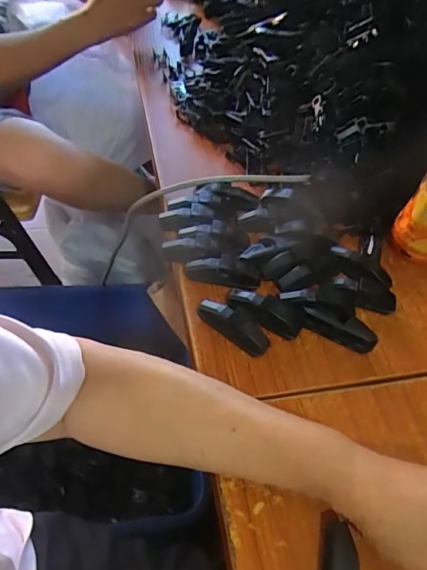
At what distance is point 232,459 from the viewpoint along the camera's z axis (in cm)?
29.4

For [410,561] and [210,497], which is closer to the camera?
[410,561]

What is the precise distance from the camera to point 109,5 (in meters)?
0.747

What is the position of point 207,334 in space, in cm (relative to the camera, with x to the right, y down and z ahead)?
(-0.5, 4.6, 40.5)

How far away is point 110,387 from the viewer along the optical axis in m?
0.309

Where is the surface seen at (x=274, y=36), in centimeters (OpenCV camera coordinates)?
(8.9, -35.0, 67.1)

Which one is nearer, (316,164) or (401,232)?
(401,232)

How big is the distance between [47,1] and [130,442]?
2.965ft

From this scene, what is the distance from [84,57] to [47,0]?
0.651 feet

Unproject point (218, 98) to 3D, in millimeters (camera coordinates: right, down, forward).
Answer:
(9, -255, 646)

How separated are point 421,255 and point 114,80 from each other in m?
0.644

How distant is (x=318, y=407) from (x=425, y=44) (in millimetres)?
507

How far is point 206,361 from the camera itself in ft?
1.269

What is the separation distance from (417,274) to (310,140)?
21.1 centimetres

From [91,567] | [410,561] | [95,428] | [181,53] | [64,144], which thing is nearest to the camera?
[410,561]

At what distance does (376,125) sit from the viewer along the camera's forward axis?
552 millimetres

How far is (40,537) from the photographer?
36.9 centimetres

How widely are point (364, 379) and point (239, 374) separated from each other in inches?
4.46

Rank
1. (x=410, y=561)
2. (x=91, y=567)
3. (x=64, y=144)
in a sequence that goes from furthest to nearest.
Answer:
(x=64, y=144)
(x=91, y=567)
(x=410, y=561)

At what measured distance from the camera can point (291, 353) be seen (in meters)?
0.400

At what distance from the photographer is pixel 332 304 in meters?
0.422

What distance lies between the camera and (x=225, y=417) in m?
0.299
